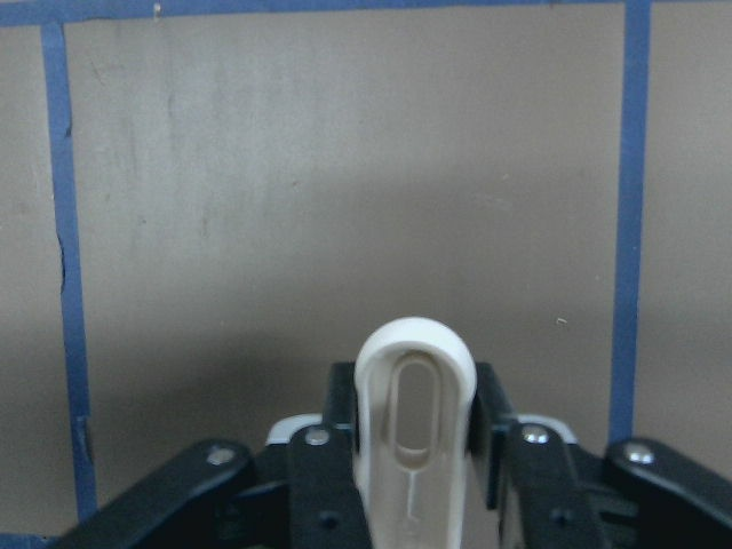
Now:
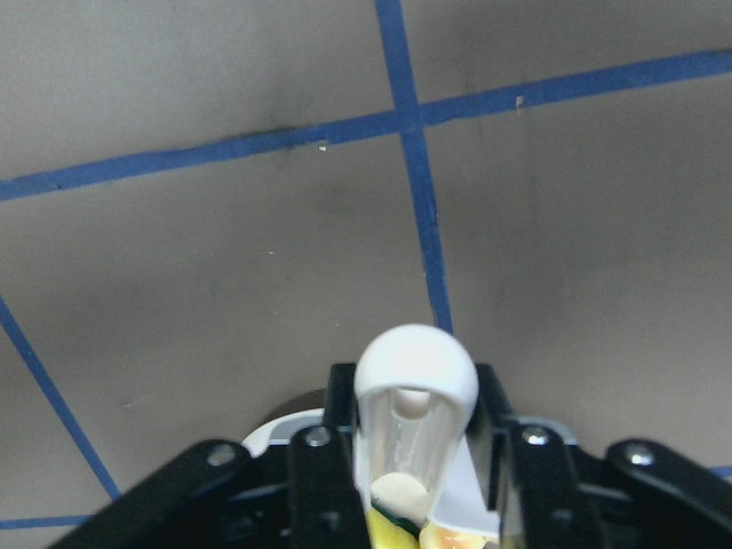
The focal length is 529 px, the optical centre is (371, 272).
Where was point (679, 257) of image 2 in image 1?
[332, 214]
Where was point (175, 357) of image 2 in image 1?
out of view
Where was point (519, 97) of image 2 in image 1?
[157, 5]
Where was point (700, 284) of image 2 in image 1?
[359, 253]
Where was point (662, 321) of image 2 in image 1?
[322, 299]
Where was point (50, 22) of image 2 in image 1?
out of view
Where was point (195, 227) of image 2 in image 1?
out of view
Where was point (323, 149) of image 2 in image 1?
out of view
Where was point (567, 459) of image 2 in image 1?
on the gripper
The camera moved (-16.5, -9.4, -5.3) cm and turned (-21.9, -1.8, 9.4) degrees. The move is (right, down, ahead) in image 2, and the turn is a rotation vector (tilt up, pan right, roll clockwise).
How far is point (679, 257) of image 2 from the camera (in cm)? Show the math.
Match in image 1: (332, 214)
Lens distortion: small
Corrected for the turn = (332, 214) rotated by (21.9, 1.8, -9.4) degrees = (317, -3)
Disparity in x = 317 − 679 = -362 px
Pixels from centre = 317 − 371 = -54 px
Depth = (focal length × move right − pixels from centre × move ahead) ÷ disparity = (529 × (-16.5) − (-54) × (-5.3)) ÷ (-362) = (-8728.5 − 286.2) ÷ (-362) = -9014.7 ÷ (-362) = 24.9 cm
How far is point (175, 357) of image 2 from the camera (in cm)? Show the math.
Match in image 1: out of view, so can't triangulate
Depth by eye ≈ 28.9 cm
